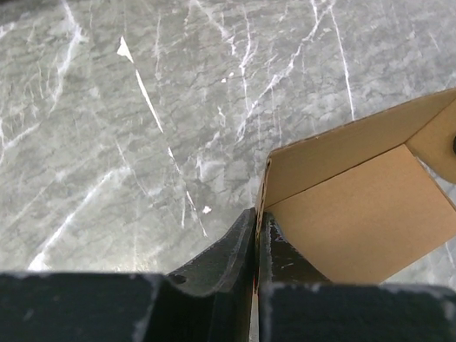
Is the box seen at (350, 194) left or right of the gripper, and by how much?
Right 0.047 metres.

How far forward of the tool tip is the box seen at (350, 194), along the tool axis?
About 0.030 metres.

